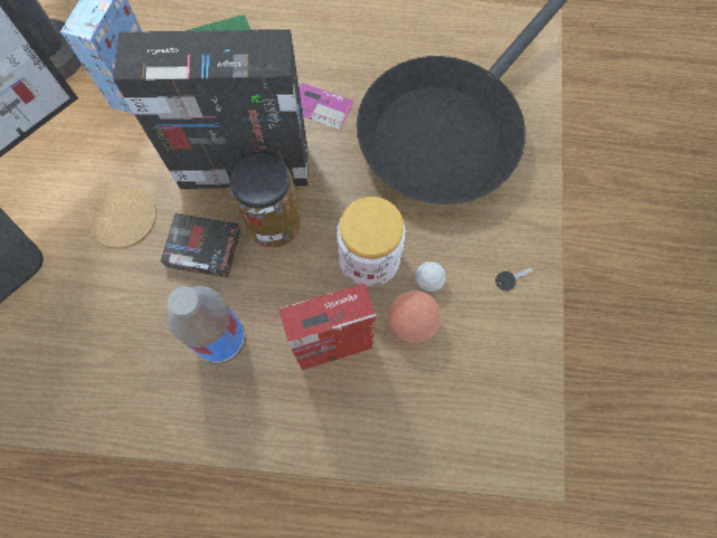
Query: Checking: how far is the pan seen at x=447, y=123 from my camera right now (millimeters)? Return JSON.
Result: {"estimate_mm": 927}
Query: Give the depth of the card seen at x=325, y=106 relative to the camera. Report lengths in millimeters. Return JSON.
Result: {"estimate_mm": 938}
Query: does the camera sit more than 1000 mm from the box seen at x=329, y=326
Return JSON.
Result: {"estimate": false}
